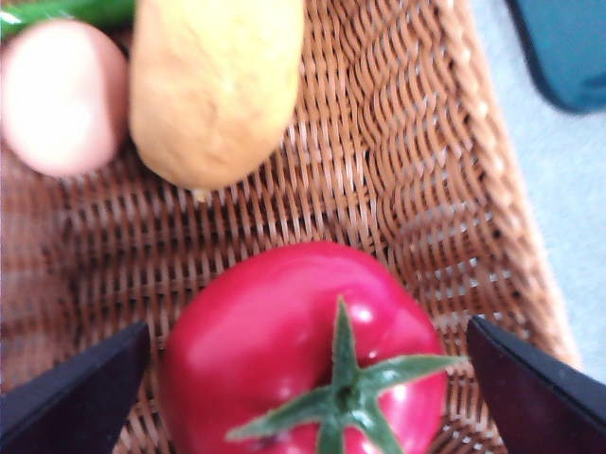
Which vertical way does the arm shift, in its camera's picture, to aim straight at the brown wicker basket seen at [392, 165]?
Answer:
up
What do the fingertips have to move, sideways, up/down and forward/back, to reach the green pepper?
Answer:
8.4cm left, then 9.0cm up, then 8.8cm forward
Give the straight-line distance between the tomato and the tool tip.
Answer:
2.1cm
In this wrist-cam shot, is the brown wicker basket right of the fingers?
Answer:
yes
